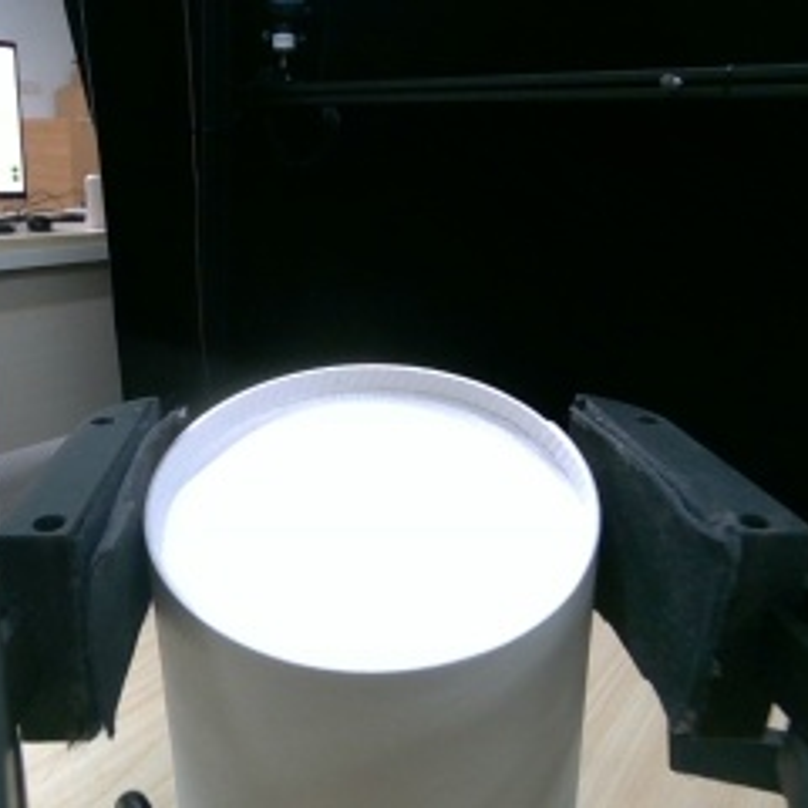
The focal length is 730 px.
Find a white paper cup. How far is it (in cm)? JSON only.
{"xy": [375, 590], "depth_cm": 7.9}
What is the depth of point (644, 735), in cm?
38.7
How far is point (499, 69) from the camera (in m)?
1.097
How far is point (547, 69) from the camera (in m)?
1.053
